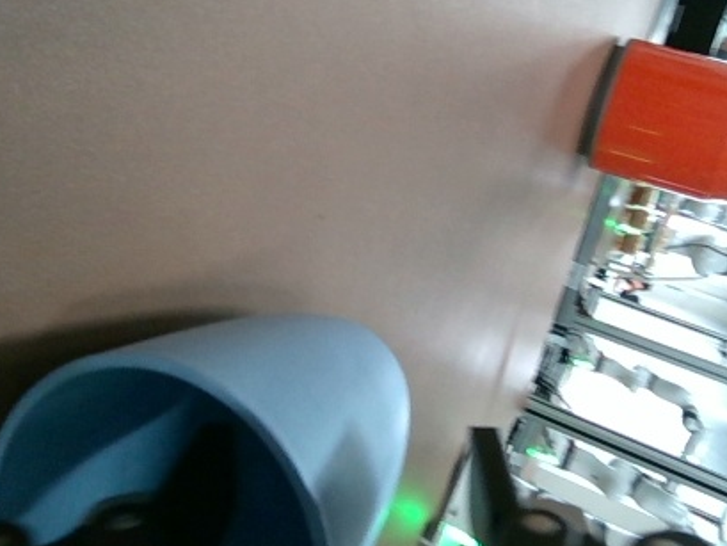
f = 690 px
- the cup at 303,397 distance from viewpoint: 5.5 inches
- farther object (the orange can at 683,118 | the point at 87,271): the orange can at 683,118
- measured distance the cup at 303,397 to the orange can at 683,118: 31.7 inches
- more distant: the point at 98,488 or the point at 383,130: the point at 383,130
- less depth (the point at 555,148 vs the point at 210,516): the point at 210,516
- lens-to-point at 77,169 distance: 5.4 inches
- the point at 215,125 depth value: 6.8 inches
